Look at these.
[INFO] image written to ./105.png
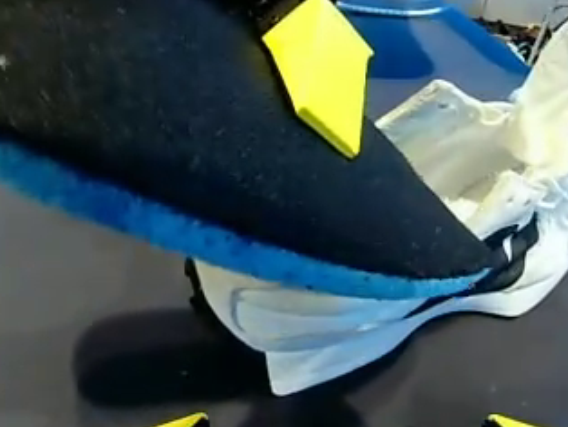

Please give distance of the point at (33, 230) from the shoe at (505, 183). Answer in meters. Just about 0.335 meters.
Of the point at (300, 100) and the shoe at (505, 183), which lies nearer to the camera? The point at (300, 100) is closer to the camera.
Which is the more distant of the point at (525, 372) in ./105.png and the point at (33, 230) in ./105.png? the point at (33, 230) in ./105.png
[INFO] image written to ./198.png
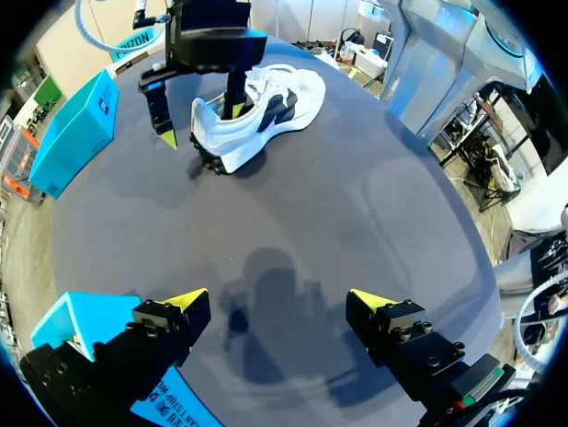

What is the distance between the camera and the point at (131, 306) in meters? 0.189 meters, roughly.
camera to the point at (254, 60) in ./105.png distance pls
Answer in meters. The camera is 0.082 meters from the point at (254, 60) in ./105.png.
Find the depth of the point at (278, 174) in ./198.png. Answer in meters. Its depth is about 0.301 meters.
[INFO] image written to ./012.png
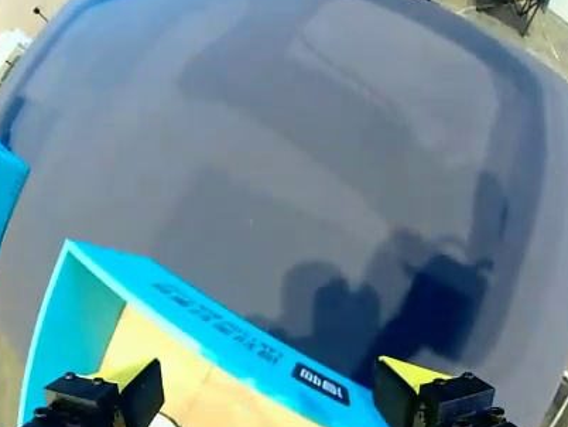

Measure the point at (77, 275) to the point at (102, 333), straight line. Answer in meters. That's roughly 0.118 meters.
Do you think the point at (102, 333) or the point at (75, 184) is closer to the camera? I'd say the point at (102, 333).
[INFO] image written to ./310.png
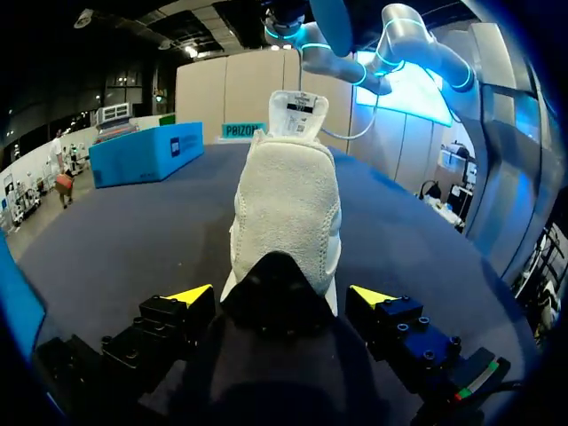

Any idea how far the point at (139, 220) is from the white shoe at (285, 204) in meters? 0.276 meters
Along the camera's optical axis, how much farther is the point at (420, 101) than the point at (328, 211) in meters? Depth difference is 1.085 meters.
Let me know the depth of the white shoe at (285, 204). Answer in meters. 0.082 meters, roughly.
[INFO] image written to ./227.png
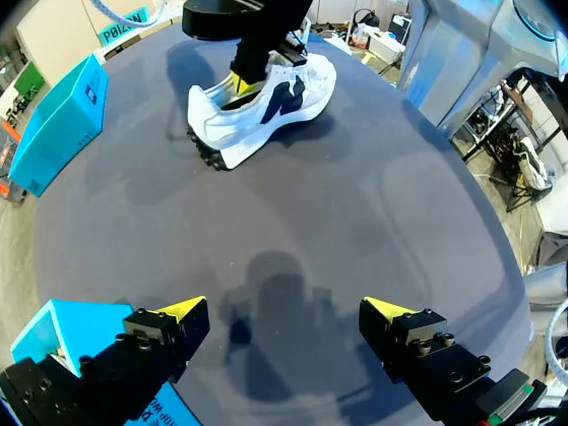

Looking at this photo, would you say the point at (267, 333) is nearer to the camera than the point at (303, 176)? Yes.
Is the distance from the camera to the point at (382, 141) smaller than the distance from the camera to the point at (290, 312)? No.
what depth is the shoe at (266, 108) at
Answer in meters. The camera is 0.256 meters from the shoe at (266, 108).
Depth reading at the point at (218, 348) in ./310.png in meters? I'd estimate 0.103 meters.
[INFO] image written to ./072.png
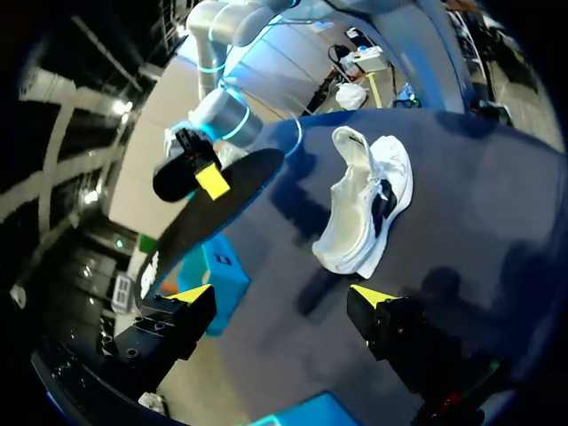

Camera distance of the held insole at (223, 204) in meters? Its depth is about 0.174 meters.
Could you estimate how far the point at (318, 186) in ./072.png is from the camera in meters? It's 0.503 meters away.
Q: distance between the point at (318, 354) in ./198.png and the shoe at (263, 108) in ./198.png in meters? roughly 0.349 meters
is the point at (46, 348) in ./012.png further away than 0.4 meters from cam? No.
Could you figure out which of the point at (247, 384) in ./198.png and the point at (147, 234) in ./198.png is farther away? The point at (147, 234) in ./198.png is more distant.
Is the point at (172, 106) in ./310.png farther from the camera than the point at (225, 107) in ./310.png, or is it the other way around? The point at (172, 106) in ./310.png sits farther back.
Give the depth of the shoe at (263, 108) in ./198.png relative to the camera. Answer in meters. Depth: 0.244 meters.
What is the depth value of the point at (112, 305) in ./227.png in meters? I'd estimate 0.193 meters.
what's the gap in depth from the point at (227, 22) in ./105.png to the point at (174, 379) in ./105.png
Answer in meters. Just about 0.112 meters.
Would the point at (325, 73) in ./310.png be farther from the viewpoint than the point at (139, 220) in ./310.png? Yes.
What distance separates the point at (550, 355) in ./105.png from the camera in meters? The camera is 0.186 meters from the point at (550, 355) in ./105.png.
